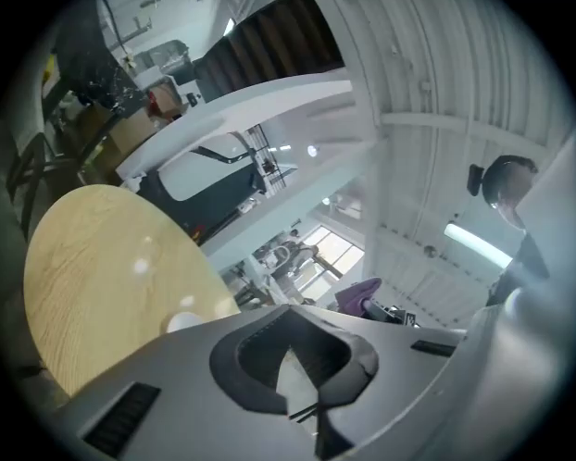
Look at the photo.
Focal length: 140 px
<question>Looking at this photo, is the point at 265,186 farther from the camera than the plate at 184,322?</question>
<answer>yes</answer>
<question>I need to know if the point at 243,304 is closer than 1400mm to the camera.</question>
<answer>yes</answer>
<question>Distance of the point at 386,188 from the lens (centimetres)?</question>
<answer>174cm</answer>
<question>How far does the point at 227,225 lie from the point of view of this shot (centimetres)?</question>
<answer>134cm</answer>
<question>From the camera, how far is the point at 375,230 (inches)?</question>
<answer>88in</answer>
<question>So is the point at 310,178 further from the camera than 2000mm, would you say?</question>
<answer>no</answer>
